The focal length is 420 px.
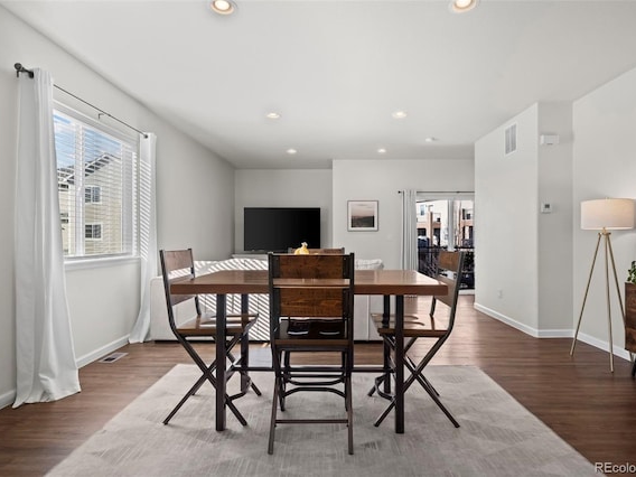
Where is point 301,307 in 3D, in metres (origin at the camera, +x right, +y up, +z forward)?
(-0.08, -0.33, 2.05)

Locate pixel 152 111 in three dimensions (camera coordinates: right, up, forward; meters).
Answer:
(-1.92, 1.47, 4.85)

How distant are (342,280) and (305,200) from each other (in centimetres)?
691

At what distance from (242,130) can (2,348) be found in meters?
3.91

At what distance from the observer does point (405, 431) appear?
2316 mm

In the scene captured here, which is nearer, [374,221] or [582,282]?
[582,282]

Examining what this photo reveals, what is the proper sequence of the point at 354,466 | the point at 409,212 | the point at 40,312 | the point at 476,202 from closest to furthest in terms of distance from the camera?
the point at 354,466 → the point at 40,312 → the point at 476,202 → the point at 409,212

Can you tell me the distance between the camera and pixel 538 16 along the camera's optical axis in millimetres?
2790

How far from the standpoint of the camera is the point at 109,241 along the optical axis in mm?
4031

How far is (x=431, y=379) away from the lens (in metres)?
3.24

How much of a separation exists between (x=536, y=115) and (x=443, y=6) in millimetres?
2605

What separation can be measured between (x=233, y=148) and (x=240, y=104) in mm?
2431

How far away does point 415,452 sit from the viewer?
6.83ft

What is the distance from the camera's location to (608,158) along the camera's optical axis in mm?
4081

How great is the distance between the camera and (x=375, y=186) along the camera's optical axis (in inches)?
318

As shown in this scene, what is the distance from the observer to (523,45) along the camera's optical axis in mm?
3202

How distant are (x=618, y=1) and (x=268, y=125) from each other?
149 inches

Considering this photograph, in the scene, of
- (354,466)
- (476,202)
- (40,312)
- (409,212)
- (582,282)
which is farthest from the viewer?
(409,212)

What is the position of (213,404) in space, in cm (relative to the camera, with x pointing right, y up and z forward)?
(-68, -107, 270)

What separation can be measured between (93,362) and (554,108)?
5296mm

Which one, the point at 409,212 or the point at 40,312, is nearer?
the point at 40,312

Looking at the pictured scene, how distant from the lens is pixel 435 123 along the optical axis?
550 cm

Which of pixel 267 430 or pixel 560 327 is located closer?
pixel 267 430
